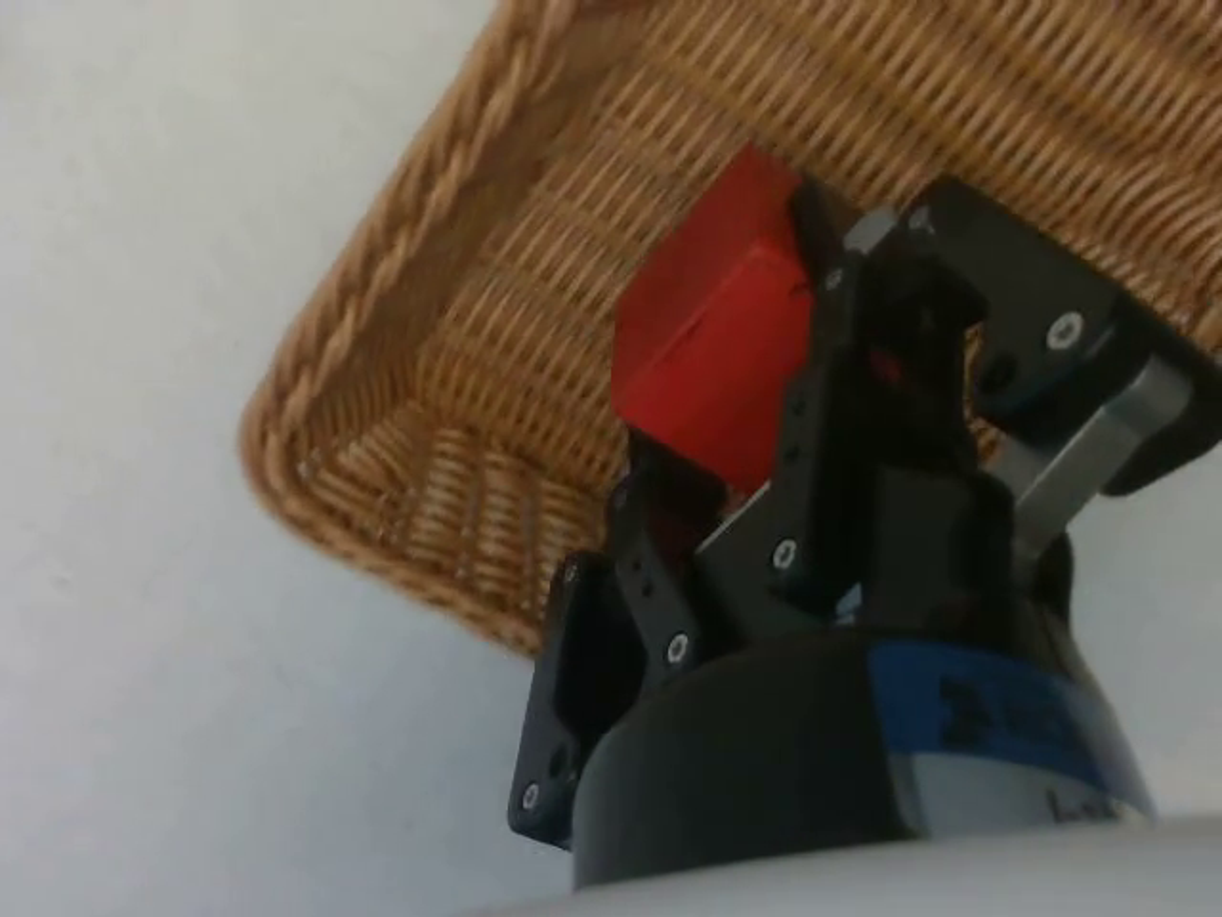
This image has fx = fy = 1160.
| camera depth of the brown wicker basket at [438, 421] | 14.1 inches |
